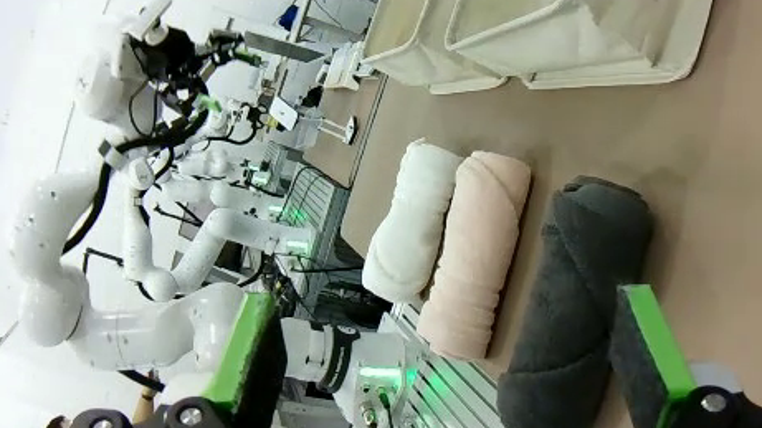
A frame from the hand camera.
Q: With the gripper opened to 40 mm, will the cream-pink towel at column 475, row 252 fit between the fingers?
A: No
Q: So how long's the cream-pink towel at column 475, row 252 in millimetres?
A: The longest measurement of the cream-pink towel at column 475, row 252 is around 212 mm.
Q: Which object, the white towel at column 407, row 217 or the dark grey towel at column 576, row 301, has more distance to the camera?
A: Measured from the camera, the farther of the white towel at column 407, row 217 and the dark grey towel at column 576, row 301 is the white towel.
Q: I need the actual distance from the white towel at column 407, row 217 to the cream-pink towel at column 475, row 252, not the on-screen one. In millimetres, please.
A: The segment joining the white towel at column 407, row 217 and the cream-pink towel at column 475, row 252 has a length of 184 mm.
